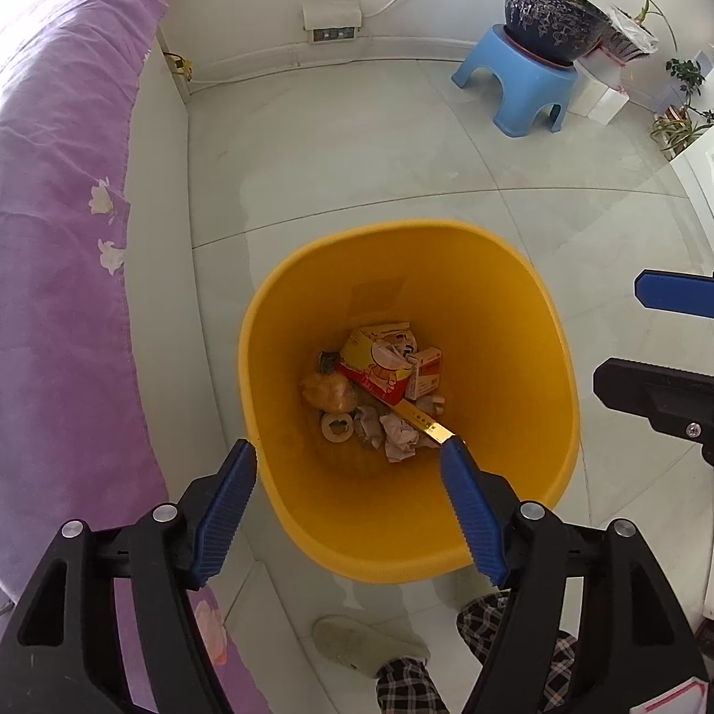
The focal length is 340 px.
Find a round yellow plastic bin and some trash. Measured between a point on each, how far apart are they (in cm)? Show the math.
Round yellow plastic bin: pixel (370, 519), depth ≈ 24.9 cm
Trash: pixel (330, 393), depth ≈ 37.2 cm
Offset in the image plane ≈ 9.6 cm
Depth offset = 37.2 − 24.9 = 12.3 cm
Straight-line distance = √(offset in the image plane² + depth offset²) = √(9.6² + 12.3²) = 15.6 cm
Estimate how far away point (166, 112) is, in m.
0.477
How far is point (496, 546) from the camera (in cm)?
6.6
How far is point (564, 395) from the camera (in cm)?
20.0
